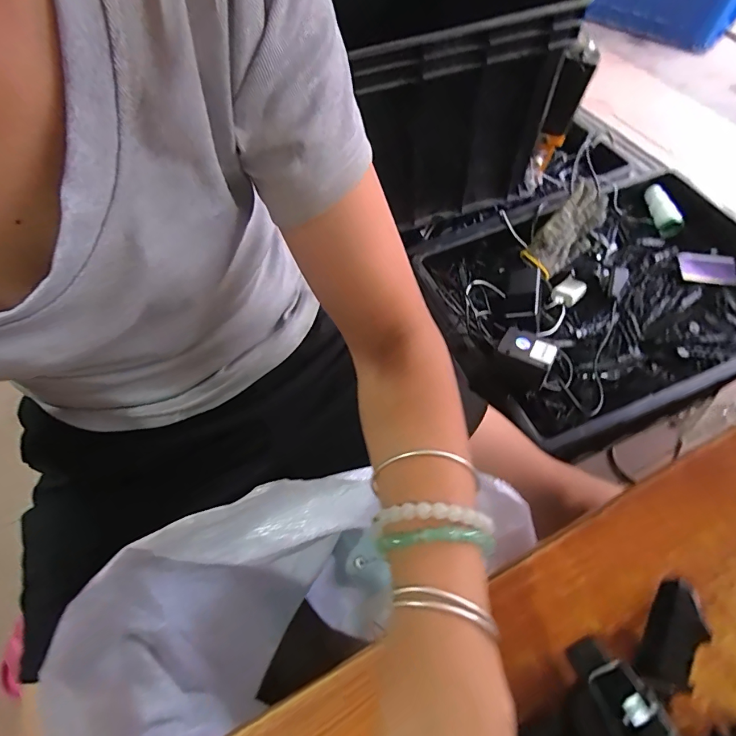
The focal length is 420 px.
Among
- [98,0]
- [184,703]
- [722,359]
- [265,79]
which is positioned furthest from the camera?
[722,359]

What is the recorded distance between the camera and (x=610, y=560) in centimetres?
24.8

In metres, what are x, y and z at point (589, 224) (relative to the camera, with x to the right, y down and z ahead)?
(0.417, -0.270, 0.789)

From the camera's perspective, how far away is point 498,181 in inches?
30.39

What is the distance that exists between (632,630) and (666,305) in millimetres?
695

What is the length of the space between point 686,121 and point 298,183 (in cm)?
192.2

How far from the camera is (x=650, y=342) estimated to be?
2.347ft

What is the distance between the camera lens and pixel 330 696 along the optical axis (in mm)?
222

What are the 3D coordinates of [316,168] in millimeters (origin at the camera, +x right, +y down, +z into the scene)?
(-25, -98, 206)

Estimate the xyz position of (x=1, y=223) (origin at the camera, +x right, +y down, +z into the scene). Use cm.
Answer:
(-15.0, -5.9, 17.2)

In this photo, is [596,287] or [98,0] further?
[596,287]

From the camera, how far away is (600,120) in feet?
4.639

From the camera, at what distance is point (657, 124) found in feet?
5.148

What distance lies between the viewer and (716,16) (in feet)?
5.156

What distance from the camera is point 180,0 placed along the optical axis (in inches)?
6.00

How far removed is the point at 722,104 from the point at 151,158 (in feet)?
6.797

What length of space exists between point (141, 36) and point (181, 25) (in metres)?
0.015

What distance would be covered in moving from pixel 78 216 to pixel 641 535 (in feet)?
1.102

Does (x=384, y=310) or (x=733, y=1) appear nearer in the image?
(x=384, y=310)

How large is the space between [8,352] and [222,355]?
0.459 feet

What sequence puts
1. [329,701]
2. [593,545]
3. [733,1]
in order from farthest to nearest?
1. [733,1]
2. [593,545]
3. [329,701]

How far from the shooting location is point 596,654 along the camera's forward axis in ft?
0.723
